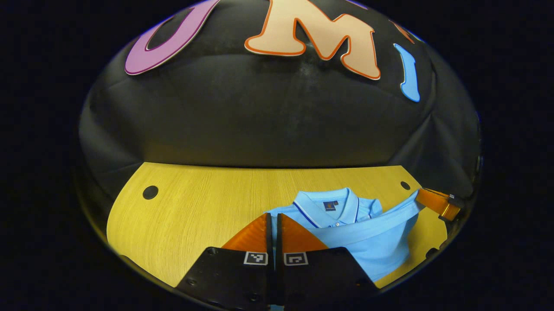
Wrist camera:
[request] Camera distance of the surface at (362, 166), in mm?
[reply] 425 mm or so.
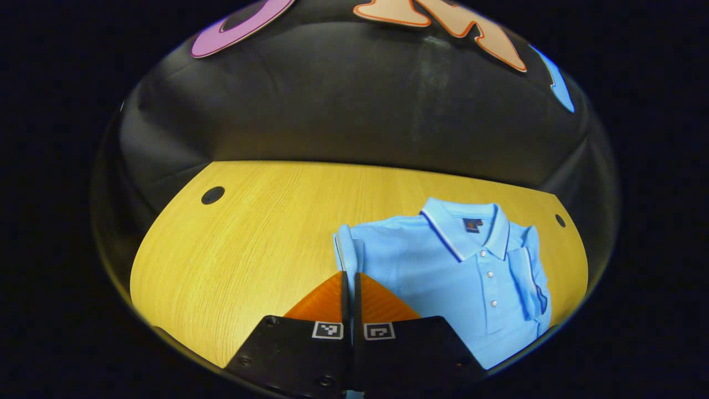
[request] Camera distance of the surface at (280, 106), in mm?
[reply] 227 mm or so.
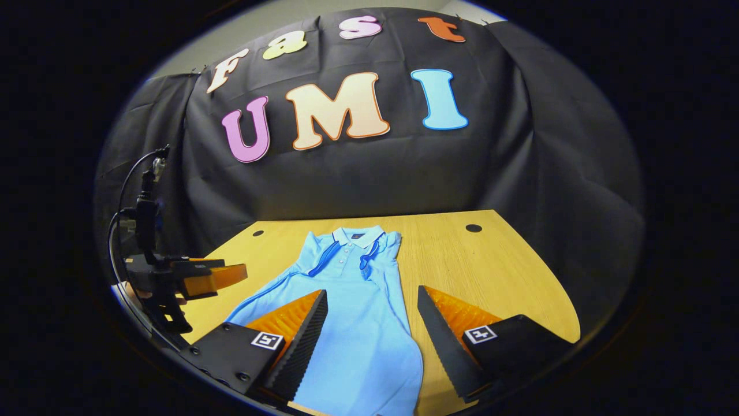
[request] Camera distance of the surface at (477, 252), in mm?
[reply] 413 mm or so.
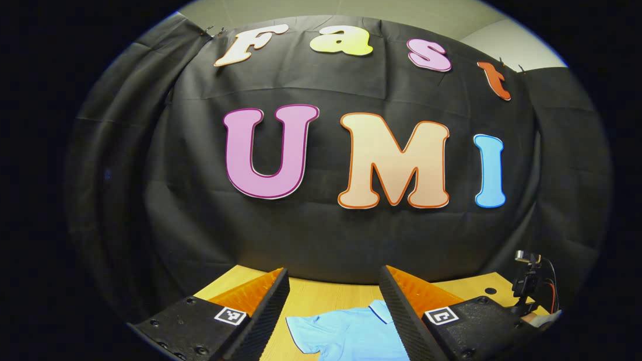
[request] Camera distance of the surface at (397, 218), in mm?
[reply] 483 mm or so.
